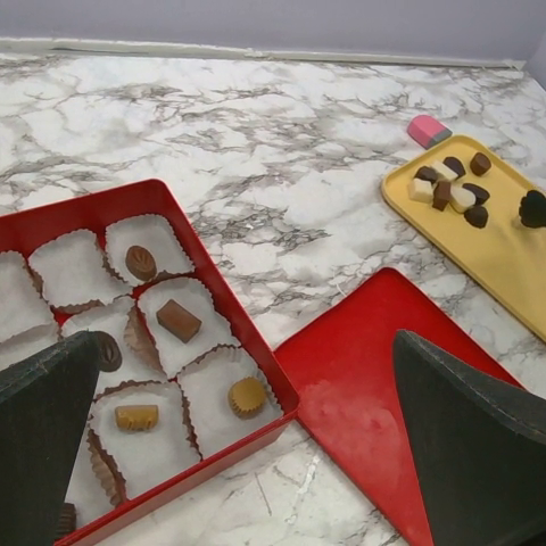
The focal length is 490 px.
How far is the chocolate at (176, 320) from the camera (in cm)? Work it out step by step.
Real span: about 3.7 cm
Edge pixels: (161, 308), (194, 334)
Span in the image = sqrt((194 - 161)^2 + (334 - 308)^2) = 42 px
Depth = focal length * real span / span in the image = 490 * 3.7 / 42 = 43.2 cm
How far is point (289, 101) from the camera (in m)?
0.67
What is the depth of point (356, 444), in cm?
41.4
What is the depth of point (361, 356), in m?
0.46
